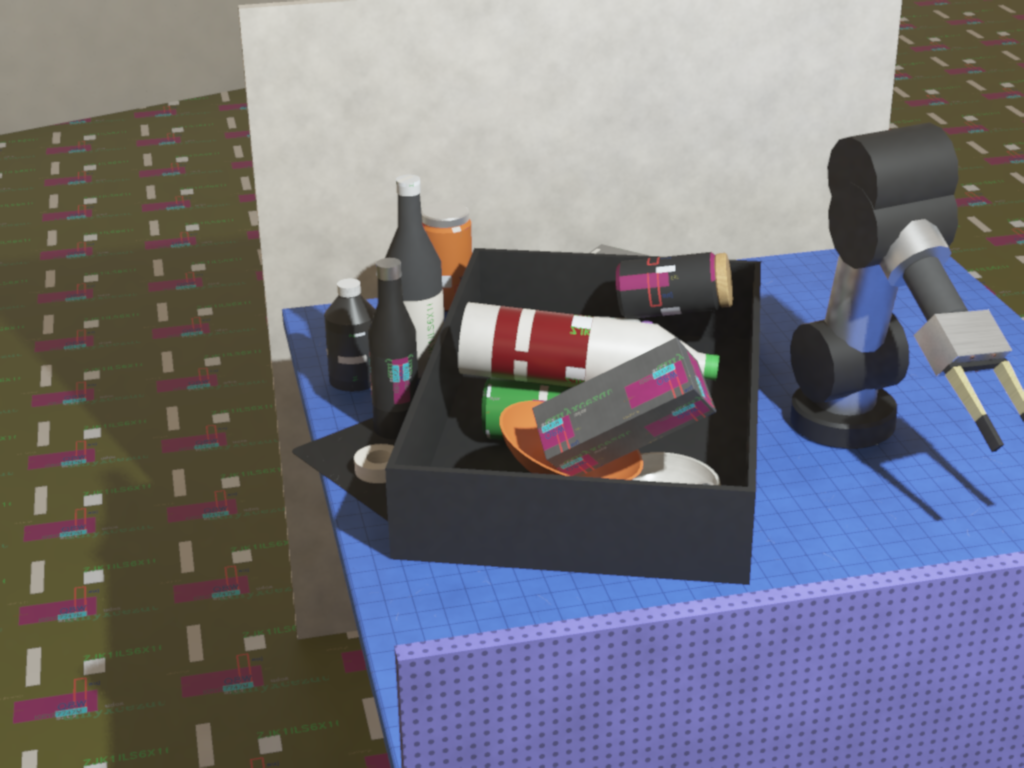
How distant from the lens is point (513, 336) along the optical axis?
196.8cm

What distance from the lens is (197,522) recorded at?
10.788 ft

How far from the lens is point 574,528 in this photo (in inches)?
70.20

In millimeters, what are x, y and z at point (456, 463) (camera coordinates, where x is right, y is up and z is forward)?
(-68, -98, 2014)

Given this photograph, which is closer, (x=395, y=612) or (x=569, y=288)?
(x=395, y=612)

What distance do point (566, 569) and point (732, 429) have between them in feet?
1.236

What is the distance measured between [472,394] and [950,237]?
65.1 cm

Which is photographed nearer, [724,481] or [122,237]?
[724,481]

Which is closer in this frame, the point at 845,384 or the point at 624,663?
the point at 624,663

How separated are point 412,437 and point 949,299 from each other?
624 millimetres

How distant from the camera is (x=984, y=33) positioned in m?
6.195

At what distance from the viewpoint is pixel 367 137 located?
2.537 meters

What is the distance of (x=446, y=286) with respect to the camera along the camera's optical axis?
7.778 feet

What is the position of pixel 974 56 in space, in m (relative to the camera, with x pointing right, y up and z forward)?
(1.679, 1.189, 5.943)

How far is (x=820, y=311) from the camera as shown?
2382 mm

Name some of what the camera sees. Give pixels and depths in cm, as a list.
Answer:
- bottle (555, 345): 196.2 cm

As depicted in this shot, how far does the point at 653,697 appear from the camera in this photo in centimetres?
137.4

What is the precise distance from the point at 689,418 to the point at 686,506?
11.8 centimetres
